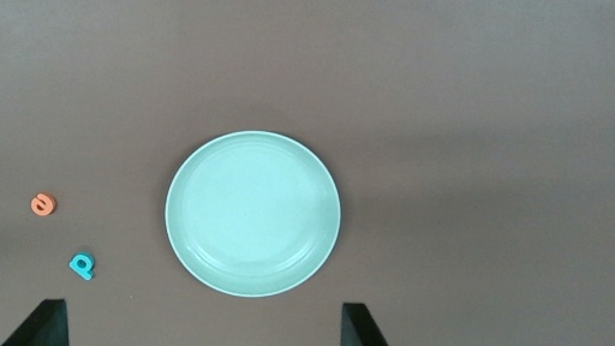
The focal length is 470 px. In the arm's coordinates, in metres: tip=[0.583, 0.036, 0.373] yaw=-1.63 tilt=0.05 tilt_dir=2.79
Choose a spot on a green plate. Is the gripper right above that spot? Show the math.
Green plate: at (252, 214)
Going straight down, the gripper lands at: (231, 142)
Error right in the image ≈ 0.023 m
Error up in the image ≈ -0.088 m
Image right, in the arm's axes = (cos(yaw), sin(yaw)) = (cos(-1.63), sin(-1.63)) = (-0.059, -0.998)
Image up, in the arm's axes = (-sin(yaw), cos(yaw)) = (0.998, -0.059)
Move = error right × image right + error up × image up = 0.023 × (-0.059, -0.998) + (-0.088) × (0.998, -0.059) = (-0.089, -0.018) m
New position = tip + move = (0.583, 0.036) + (-0.089, -0.018) = (0.494, 0.018) m
Length of the move = √((-0.089)² + (-0.018)²) = 0.091 m
Lined up (within 0.02 m)? 0.091 ≥ 0.02, so no
